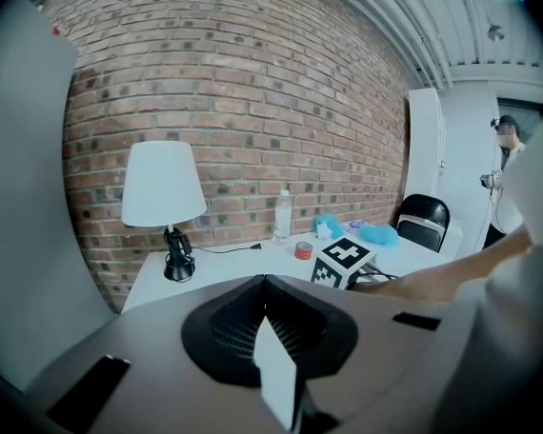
**Question:** What is the distance between the camera and the point at (339, 247)? In cm, please.
**Answer:** 20.9cm

**Question:** Say the depth of the point at (283, 209). In cm, please.
**Answer:** 54.7cm

**Question:** the depth at the point at (372, 240)? In cm, please.
**Answer:** 62.8cm

**Question:** camera to the point at (380, 181) distance pls
In cm, please.
**Answer:** 90.8cm

**Question:** Distance from the point at (339, 247) to the point at (233, 125)? In cm, please.
**Answer:** 47.8cm

**Question:** What distance is the point at (233, 125) from the camera at? In cm, please.
**Answer:** 42.6cm

**Question:** Tell me the distance from the viewpoint to the point at (173, 174). In cm, please.
**Answer:** 25.5cm

**Question:** How far off is the point at (338, 267) from whoever took this picture? In cm, please.
**Answer:** 17.5cm

